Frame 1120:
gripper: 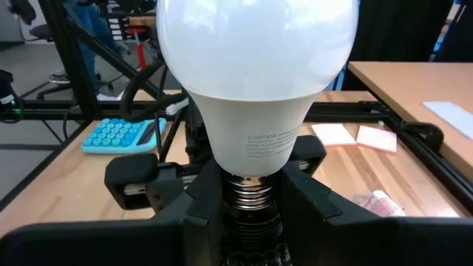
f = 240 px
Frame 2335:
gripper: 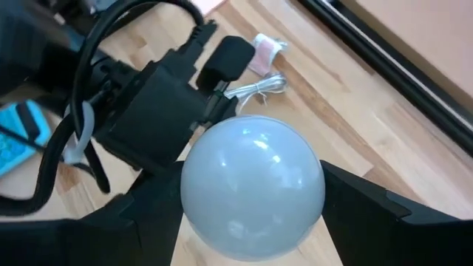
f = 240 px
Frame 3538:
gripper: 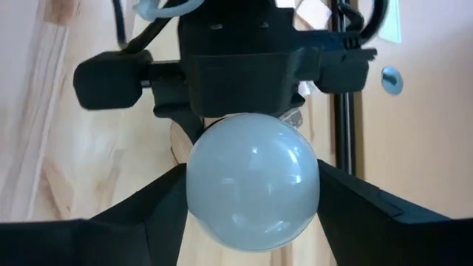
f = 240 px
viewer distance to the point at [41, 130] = 0.35 meters
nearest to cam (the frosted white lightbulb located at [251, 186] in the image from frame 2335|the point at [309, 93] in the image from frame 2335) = the frosted white lightbulb located at [251, 186] in the image from frame 2335
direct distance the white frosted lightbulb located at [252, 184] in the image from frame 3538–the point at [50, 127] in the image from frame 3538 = 0.39 meters
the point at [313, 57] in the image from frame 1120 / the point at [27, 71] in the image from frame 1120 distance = 4.13 meters
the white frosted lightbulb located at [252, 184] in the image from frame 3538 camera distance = 0.09 meters
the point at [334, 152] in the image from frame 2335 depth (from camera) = 0.39 meters
